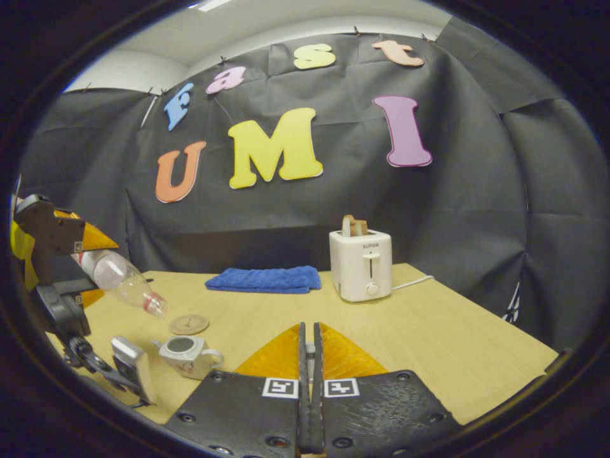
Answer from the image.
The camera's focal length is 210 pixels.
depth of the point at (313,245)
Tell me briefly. The camera is 72.3 cm from the point at (313,245).
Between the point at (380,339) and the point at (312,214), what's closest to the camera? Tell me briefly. I'd say the point at (380,339).
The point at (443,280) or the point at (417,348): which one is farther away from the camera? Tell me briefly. The more distant is the point at (443,280).
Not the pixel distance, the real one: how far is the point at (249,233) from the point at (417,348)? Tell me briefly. The distance is about 67.5 cm.
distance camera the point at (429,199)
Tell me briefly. The camera is 60.5 cm from the point at (429,199).
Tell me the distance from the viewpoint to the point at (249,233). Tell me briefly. The depth is 76.2 cm.
